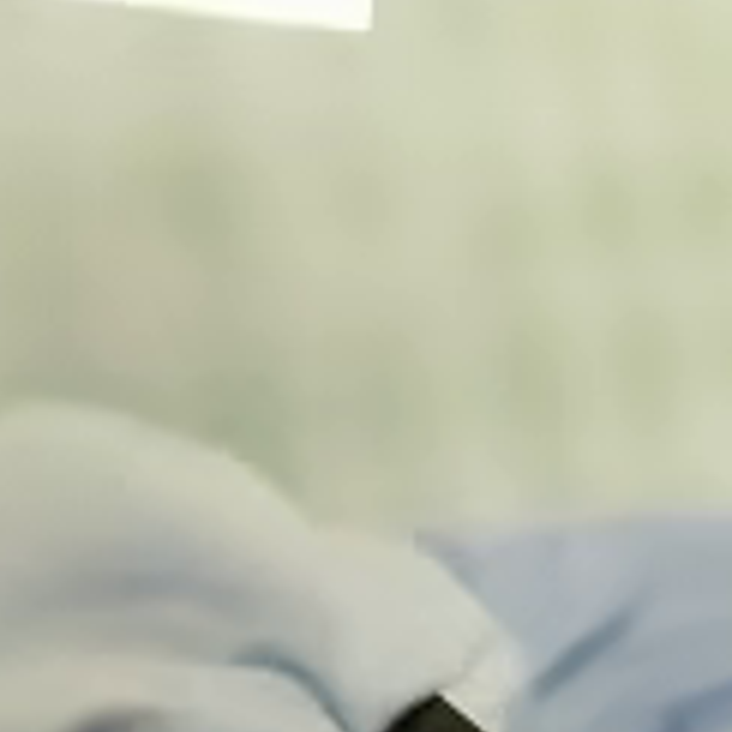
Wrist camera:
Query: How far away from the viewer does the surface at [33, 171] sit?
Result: ~50.7 centimeters.
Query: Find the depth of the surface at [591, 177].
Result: ~68.3 centimeters.
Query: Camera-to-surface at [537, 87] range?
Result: ~68.0 centimeters.
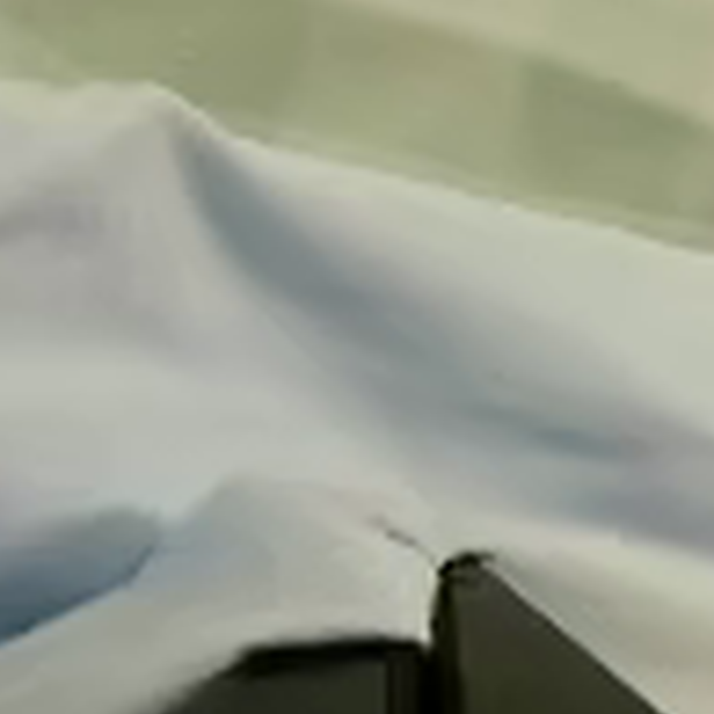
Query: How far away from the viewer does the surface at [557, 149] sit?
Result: ~25.2 centimeters.
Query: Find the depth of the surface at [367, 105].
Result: ~22.7 centimeters.
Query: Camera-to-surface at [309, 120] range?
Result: ~22.2 centimeters.
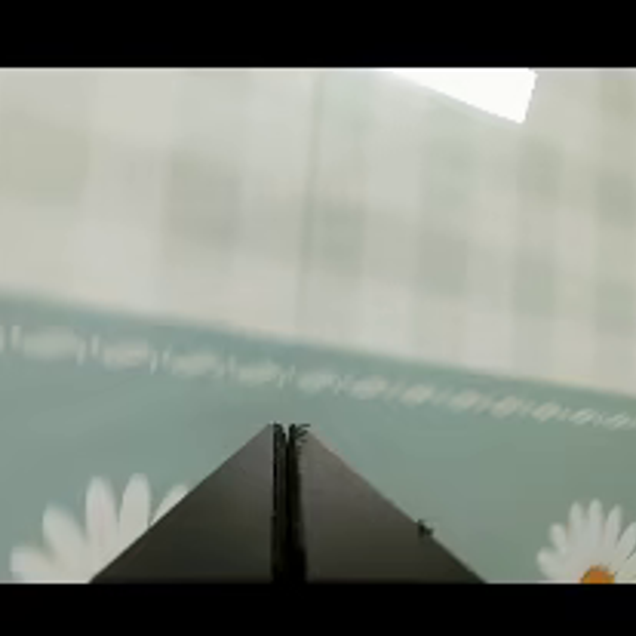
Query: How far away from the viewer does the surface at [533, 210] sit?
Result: ~48.8 centimeters.
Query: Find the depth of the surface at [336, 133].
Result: ~41.0 centimeters.
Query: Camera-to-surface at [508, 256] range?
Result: ~47.1 centimeters.
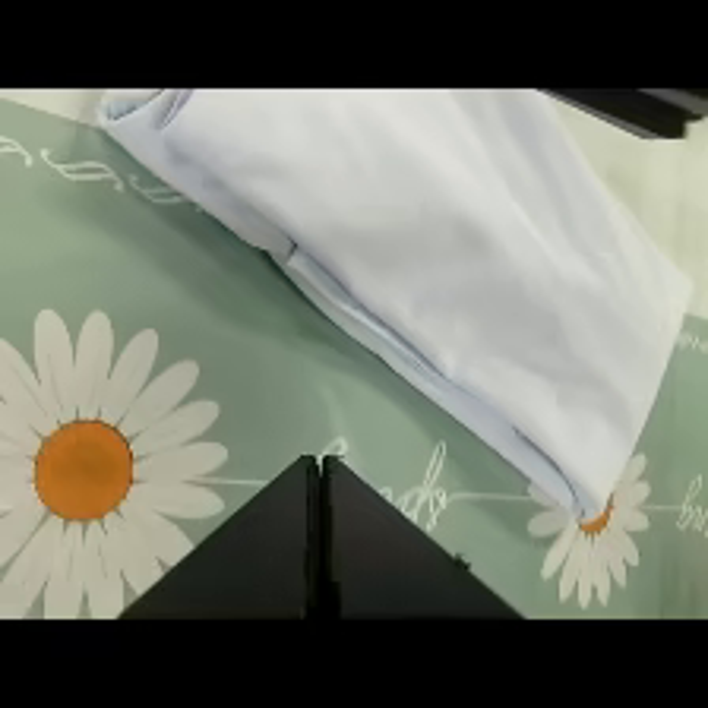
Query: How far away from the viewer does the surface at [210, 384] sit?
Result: ~31.8 centimeters.
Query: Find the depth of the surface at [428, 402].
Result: ~38.9 centimeters.
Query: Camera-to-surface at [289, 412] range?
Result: ~34.0 centimeters.
